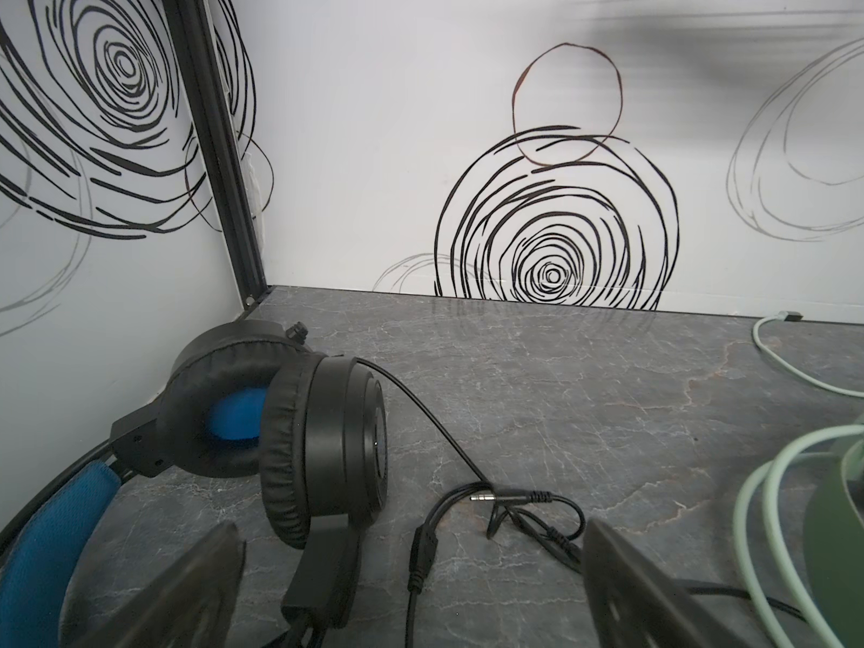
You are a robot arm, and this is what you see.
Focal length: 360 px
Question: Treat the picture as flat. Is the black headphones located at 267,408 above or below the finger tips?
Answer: The black headphones located at 267,408 appears above the finger tips in the picture.

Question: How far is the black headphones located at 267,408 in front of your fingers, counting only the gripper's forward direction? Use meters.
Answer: I'd say 0.08 meters.

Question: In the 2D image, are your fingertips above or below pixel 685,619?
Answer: The fingertips appear above pixel 685,619 in the 2D image.

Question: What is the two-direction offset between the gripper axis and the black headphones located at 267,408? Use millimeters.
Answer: Aligning the claw with the black headphones located at 267,408 in the tool frame takes 70 millimeters to the left and 25 millimeters down.

